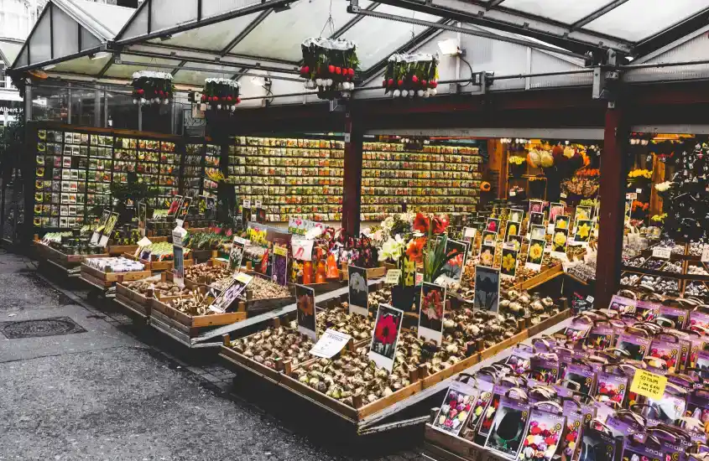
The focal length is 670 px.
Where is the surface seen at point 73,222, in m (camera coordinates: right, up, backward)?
(-5.95, 0.17, -14.11)

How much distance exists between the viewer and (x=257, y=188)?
15320 mm

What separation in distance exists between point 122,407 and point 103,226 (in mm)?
6107

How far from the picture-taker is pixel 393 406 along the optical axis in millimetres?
4785

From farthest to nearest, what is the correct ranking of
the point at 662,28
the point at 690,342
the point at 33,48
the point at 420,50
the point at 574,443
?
the point at 33,48 > the point at 420,50 > the point at 662,28 > the point at 690,342 > the point at 574,443

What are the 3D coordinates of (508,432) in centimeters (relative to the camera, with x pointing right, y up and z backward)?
(86, -113, -372)

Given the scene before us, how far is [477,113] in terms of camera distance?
30.7ft

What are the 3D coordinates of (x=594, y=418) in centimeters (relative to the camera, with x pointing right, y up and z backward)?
(127, -100, -352)

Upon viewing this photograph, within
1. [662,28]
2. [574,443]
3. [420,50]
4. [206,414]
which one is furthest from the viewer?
[420,50]

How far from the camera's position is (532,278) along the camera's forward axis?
835cm

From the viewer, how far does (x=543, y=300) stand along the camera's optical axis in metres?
6.43

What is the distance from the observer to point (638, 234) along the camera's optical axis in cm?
941

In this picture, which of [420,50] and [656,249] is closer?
[656,249]

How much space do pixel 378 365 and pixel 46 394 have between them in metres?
3.15

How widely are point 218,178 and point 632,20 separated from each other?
10.4m

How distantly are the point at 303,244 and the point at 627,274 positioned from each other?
3.84 m

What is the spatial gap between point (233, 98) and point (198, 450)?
706 centimetres

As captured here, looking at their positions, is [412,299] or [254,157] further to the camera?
[254,157]

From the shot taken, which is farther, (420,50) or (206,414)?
(420,50)

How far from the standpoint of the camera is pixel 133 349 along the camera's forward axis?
7.62 meters

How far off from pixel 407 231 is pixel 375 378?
4.15 metres

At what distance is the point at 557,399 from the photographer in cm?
371

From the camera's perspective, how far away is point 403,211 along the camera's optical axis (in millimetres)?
15422
